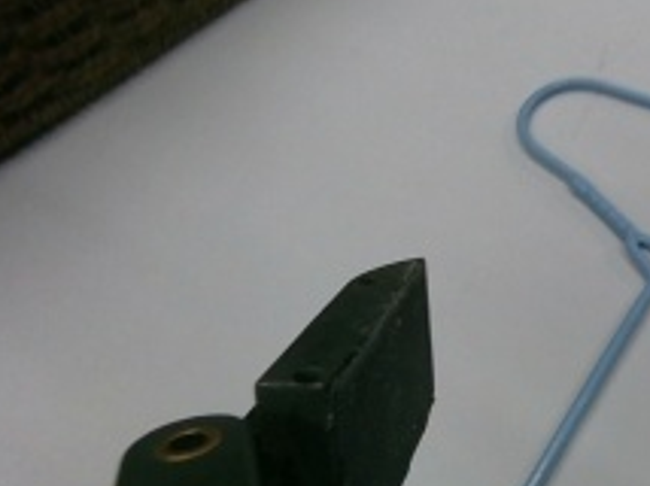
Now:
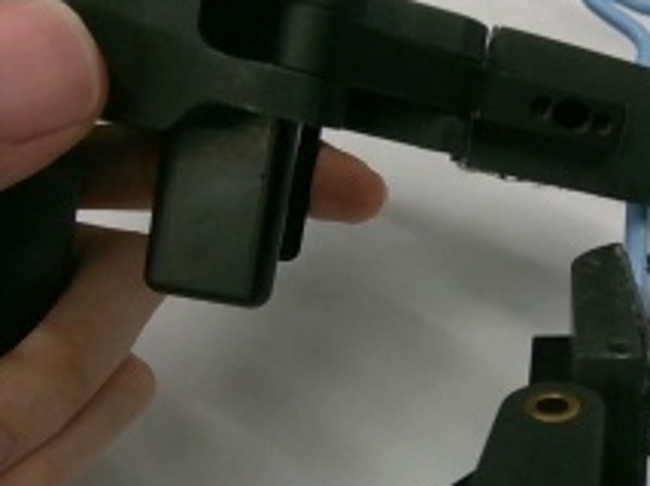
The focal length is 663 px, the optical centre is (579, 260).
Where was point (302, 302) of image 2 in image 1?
hidden
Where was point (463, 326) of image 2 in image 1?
out of view
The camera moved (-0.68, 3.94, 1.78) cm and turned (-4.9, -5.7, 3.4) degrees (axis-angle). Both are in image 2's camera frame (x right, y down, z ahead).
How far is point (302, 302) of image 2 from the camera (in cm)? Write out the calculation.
Match in image 1: hidden, so can't triangulate
Estimated depth ≈ 18.5 cm
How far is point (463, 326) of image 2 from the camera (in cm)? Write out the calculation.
Match in image 1: out of view, so can't triangulate
Estimated depth ≈ 17.6 cm
